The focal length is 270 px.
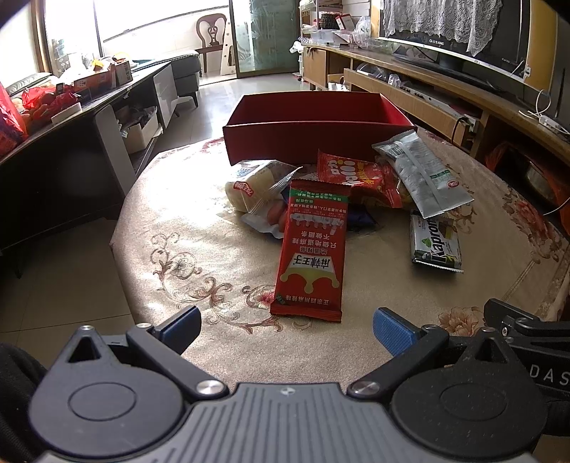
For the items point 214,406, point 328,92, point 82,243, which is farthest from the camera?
point 82,243

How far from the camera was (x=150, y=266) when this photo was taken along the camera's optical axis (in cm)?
26.2

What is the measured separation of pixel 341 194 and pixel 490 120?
48.7 cm

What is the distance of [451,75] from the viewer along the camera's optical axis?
1.849 ft

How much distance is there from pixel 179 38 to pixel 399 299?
13.114 feet

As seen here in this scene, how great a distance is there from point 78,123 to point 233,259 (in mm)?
504

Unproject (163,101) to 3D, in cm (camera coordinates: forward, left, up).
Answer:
(103.2, 59.5, 70.4)

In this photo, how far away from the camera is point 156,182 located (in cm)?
37.6

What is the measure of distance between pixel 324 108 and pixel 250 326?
0.437m

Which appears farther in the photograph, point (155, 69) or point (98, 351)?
point (155, 69)

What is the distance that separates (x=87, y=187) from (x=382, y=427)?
0.716 m

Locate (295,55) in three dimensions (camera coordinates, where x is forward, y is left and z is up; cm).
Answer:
(234.1, -8.9, 210.2)

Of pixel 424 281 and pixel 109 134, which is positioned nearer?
pixel 424 281

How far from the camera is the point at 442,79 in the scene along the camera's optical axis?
1.614ft

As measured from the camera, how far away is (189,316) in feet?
0.408

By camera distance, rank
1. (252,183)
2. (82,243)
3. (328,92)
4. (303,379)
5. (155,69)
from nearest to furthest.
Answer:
(303,379) < (252,183) < (328,92) < (82,243) < (155,69)

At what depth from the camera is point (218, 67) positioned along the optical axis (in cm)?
275.7

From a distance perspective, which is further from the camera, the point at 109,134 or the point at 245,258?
the point at 109,134

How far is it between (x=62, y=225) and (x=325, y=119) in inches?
29.19

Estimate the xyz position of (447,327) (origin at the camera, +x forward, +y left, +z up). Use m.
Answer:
(0.202, -0.145, -0.072)

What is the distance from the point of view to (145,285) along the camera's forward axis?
0.244 metres

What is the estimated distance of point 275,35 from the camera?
2155 mm

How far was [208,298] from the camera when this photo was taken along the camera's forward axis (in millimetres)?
234
